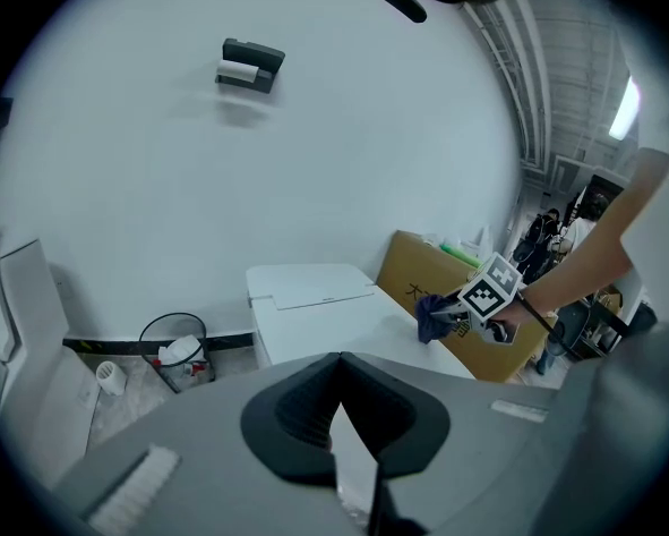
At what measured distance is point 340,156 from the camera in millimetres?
557

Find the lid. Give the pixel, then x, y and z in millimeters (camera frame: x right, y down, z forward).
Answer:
[319, 315], at (-33, 106, 369)

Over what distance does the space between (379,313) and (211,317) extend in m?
0.66

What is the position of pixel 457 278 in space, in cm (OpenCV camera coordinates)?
(49.4, 4.0, 59.0)

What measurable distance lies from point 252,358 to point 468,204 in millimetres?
1814

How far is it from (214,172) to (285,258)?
0.39 m

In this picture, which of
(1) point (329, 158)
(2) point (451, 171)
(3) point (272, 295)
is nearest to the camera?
(3) point (272, 295)

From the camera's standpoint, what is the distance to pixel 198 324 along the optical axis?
1.831 feet

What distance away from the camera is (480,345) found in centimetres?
49.4

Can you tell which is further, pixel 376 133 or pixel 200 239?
pixel 376 133

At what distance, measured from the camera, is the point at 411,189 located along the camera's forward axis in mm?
786

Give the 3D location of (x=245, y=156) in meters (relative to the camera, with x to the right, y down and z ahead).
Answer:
(-0.270, -0.332, 0.428)

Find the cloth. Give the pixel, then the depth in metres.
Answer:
(436, 316), 0.340 metres

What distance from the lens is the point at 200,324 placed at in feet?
1.86

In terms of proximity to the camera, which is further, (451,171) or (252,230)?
(451,171)

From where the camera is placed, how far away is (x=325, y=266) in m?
0.59

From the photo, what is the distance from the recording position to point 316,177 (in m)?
0.56

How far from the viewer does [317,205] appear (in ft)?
2.01

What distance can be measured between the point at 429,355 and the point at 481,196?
168.3 centimetres
